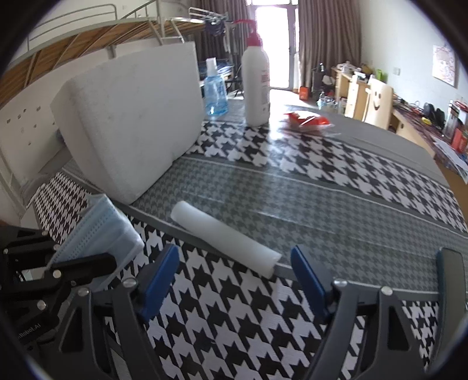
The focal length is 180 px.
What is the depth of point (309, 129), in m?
0.27
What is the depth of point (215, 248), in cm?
15.0
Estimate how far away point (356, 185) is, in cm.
18.7
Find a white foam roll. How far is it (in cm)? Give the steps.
Pixel: (228, 240)
Endpoints: (218, 249), (230, 227)
Apparent size = sqrt((230 - 218)^2 + (249 - 227)^2) = 25 px
Real size ≈ 2.1 cm
Depth = focal length * real size / apparent size = 180 * 2.1 / 25 = 15.1 cm
